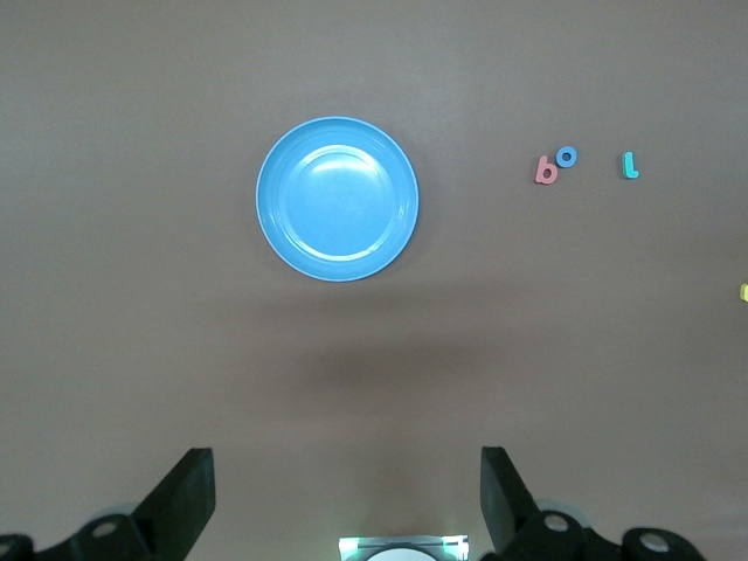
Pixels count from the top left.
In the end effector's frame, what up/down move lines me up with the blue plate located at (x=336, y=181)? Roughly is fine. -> Up 16 centimetres.
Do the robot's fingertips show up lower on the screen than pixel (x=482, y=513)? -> No.
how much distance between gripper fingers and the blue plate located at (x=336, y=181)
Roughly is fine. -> 44 centimetres.
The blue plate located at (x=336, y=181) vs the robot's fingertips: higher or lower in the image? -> Higher.
